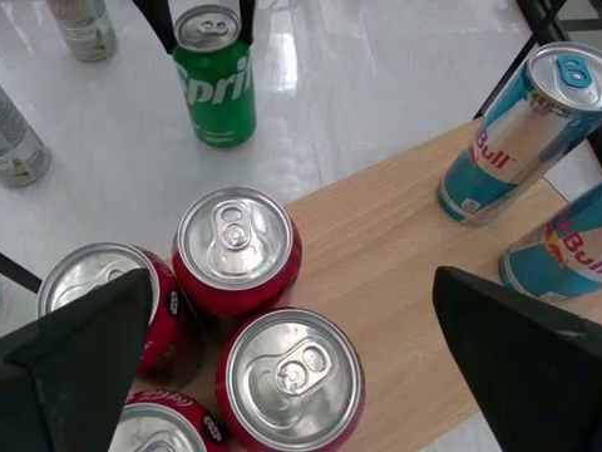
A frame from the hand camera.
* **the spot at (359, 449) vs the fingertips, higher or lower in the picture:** Lower.
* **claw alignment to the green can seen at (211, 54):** Left by 1.8 inches, up by 2.7 inches.
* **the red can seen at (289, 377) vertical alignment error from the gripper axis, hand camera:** Down by 2.5 inches.
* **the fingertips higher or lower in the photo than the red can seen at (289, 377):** Higher.
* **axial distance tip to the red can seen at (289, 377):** 1.6 inches.
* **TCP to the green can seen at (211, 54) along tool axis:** 9.3 inches.
